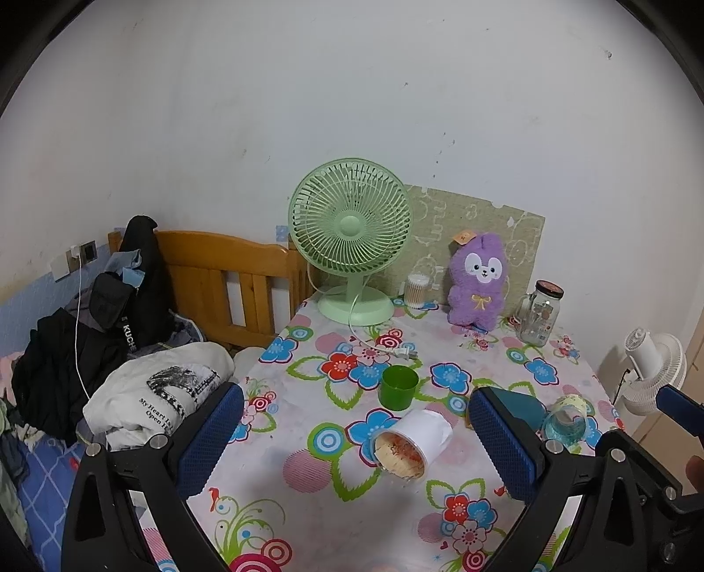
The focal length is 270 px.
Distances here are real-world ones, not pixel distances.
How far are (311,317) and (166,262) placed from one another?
61.5 centimetres

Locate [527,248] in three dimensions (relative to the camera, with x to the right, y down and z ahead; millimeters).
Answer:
(442, -150, 578)

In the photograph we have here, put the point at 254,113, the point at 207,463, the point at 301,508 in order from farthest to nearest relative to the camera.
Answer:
the point at 254,113
the point at 301,508
the point at 207,463

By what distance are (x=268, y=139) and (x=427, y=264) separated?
531 millimetres

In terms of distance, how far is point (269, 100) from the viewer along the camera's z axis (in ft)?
1.74

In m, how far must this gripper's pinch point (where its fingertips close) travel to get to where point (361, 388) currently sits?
0.29

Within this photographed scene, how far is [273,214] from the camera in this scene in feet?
2.19

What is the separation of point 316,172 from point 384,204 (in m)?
0.13

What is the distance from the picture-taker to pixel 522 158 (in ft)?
1.59

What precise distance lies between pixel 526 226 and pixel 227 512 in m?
0.79

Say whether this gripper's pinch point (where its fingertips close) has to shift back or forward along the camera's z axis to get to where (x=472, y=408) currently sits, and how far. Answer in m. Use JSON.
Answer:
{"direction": "back", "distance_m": 0.025}

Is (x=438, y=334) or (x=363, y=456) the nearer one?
(x=363, y=456)

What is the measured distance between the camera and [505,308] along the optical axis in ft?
2.14

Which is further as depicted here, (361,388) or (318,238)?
(318,238)

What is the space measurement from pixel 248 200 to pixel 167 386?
514mm

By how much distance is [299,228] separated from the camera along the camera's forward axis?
0.47m

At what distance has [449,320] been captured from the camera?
1.999 feet

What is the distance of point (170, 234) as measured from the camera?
2.339 feet

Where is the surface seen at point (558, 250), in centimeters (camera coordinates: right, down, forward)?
(54.2, -15.1, 55.6)

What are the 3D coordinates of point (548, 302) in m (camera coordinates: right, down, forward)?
(0.428, -0.011, 0.483)

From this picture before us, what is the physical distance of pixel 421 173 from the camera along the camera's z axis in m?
0.56

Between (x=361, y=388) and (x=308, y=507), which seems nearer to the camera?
(x=308, y=507)

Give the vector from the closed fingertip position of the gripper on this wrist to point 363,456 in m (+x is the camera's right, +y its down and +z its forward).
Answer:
(0.012, 0.148, 0.166)

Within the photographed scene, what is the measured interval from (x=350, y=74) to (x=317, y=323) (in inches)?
23.88

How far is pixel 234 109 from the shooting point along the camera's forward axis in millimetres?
547

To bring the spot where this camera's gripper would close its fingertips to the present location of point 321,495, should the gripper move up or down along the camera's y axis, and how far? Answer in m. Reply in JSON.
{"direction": "down", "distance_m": 0.171}

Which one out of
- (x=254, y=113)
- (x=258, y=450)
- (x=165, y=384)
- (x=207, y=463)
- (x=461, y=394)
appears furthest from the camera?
(x=254, y=113)
